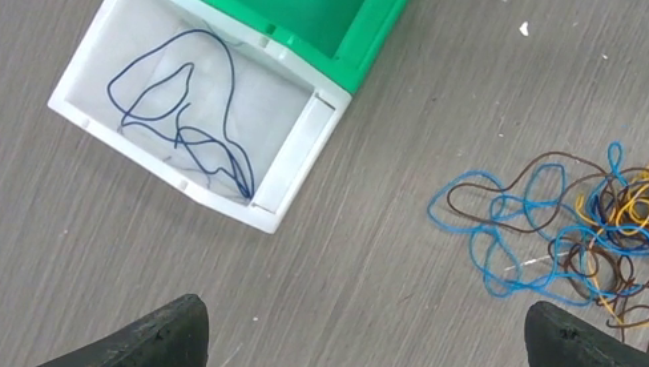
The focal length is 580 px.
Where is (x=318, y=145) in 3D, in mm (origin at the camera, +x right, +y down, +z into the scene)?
(-3, -27, 433)

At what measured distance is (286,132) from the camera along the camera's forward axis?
0.472 m

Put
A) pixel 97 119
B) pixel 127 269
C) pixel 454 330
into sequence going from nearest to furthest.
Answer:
pixel 454 330 → pixel 97 119 → pixel 127 269

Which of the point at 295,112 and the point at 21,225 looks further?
the point at 21,225

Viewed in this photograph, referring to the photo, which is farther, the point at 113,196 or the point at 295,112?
the point at 113,196

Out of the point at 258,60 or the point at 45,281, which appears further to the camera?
the point at 45,281

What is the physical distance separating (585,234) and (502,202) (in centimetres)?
6.5

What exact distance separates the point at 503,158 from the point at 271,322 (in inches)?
8.75

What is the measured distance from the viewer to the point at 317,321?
0.450 m

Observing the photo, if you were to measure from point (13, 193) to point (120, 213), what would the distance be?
0.347 ft

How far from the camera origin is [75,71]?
0.437 meters

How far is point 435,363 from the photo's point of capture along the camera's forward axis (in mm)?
423

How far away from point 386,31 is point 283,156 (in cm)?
11.9

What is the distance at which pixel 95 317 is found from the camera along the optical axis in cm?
49.7

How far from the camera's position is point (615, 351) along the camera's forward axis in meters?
0.097

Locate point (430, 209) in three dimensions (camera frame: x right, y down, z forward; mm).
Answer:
(82, 20, 439)

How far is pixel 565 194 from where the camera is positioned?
413 mm

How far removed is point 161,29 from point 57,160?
0.156 metres

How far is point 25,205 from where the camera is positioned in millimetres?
526

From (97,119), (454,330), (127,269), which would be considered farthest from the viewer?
(127,269)

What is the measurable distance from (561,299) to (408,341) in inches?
4.67

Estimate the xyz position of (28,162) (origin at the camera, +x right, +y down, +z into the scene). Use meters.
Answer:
(-0.259, -0.017, 0.531)

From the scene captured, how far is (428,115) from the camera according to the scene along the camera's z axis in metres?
0.448
